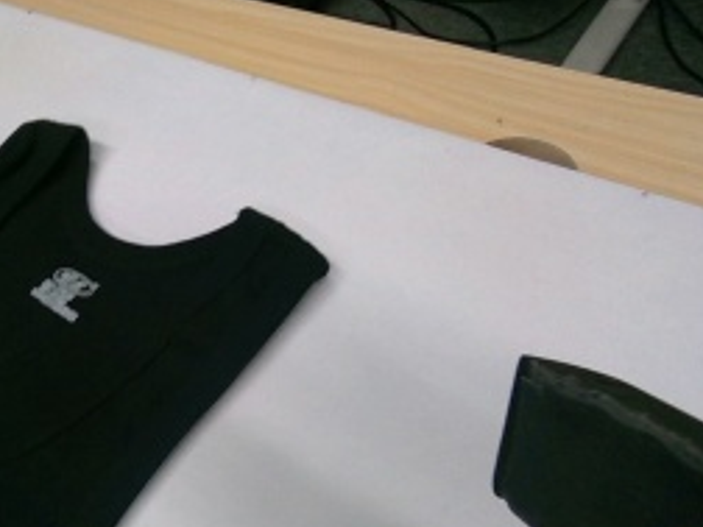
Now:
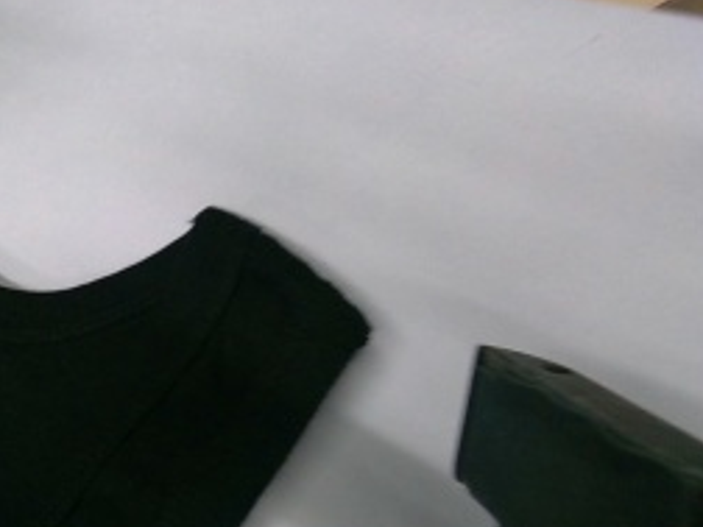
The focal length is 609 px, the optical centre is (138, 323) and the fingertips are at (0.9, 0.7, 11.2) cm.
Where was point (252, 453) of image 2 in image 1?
[261, 322]
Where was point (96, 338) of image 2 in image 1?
[177, 269]
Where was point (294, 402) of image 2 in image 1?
[282, 303]
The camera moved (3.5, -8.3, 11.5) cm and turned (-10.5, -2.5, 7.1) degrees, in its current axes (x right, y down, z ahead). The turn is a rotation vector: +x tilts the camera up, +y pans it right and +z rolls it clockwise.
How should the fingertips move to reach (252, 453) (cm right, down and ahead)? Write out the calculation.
Same point in image 1: (261, 322)
Lens distortion: small
Without the rotation = (261, 322) rotated by (10.5, 2.5, -7.1) degrees = (283, 191)
Parallax in y = 191 - 453 = -262 px
Pixels from centre = 191 - 323 = -132 px
Depth = (focal length * move down - pixels from centre * move ahead) / parallax = (609 * (-8.3) - (-132) * 11.5) / (-262) = (-5054.7 - (-1518)) / (-262) = -3536.7 / (-262) = 13.5 cm
Right of the camera = (x - centre x) * depth / focal length = (252 - 138) * 13.5 / 609 = 2.5 cm
Down from the camera = (y - centre y) * depth / focal length = (453 - 323) * 13.5 / 609 = 2.9 cm
Offset = (right, down, depth) - fingertips = (2.5, 2.9, 13.5) - (0.9, 0.7, 11.2) = (1.6, 2.2, 2.3) cm
Is that point where the fingertips would close? no
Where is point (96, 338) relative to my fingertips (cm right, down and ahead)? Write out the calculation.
Same point in image 1: (177, 269)
Lens distortion: small
Without the rotation = (177, 269) rotated by (10.5, 2.5, -7.1) degrees = (191, 147)
Parallax in y = 147 - 338 = -191 px
Pixels from centre = 147 - 323 = -176 px
Depth = (focal length * move down - pixels from centre * move ahead) / parallax = (609 * (-8.3) - (-176) * 11.5) / (-191) = (-5054.7 - (-2024)) / (-191) = -3030.7 / (-191) = 15.9 cm
Right of the camera = (x - centre x) * depth / focal length = (96 - 138) * 15.9 / 609 = -1.1 cm
Down from the camera = (y - centre y) * depth / focal length = (338 - 323) * 15.9 / 609 = 0.4 cm
Offset = (right, down, depth) - fingertips = (-1.1, 0.4, 15.9) - (0.9, 0.7, 11.2) = (-2.0, -0.3, 4.7) cm
Is that point where the fingertips would close? no
